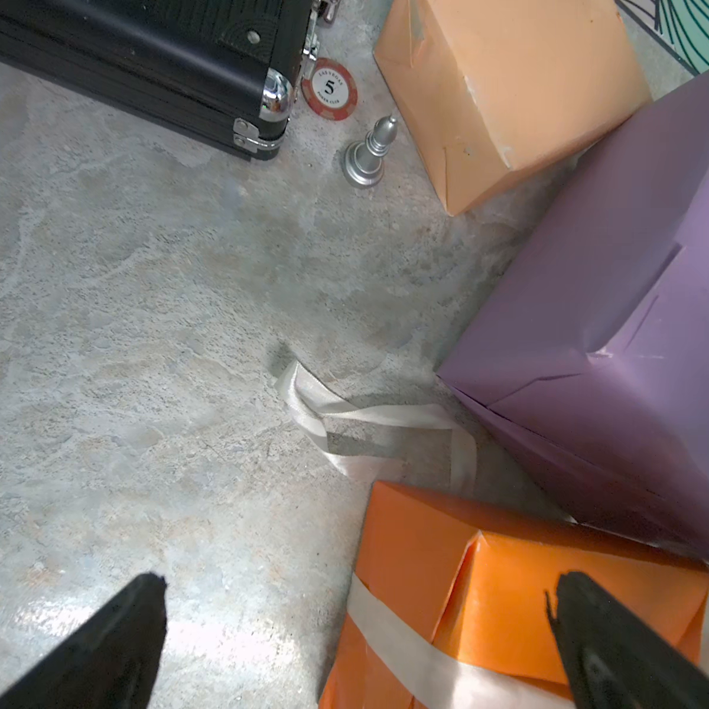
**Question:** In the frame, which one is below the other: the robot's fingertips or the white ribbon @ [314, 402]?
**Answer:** The robot's fingertips

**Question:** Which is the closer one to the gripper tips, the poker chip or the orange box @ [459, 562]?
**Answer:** The orange box

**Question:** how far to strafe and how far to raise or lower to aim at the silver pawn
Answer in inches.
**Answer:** Right 0.1 inches, up 3.3 inches

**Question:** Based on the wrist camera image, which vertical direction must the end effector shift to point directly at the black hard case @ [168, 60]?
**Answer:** Up

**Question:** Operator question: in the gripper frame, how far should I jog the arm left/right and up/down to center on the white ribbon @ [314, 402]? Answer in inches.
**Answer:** Left 1.1 inches, down 1.8 inches

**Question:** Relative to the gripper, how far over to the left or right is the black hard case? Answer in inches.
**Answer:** Left 3.5 inches

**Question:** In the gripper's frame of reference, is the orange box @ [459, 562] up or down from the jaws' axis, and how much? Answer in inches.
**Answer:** Down 2.4 inches

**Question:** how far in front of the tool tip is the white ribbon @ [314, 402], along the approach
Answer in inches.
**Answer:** Approx. 5.9 inches

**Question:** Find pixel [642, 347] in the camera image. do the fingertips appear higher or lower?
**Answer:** Lower

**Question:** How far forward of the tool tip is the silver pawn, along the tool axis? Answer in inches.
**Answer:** Approx. 8.4 inches

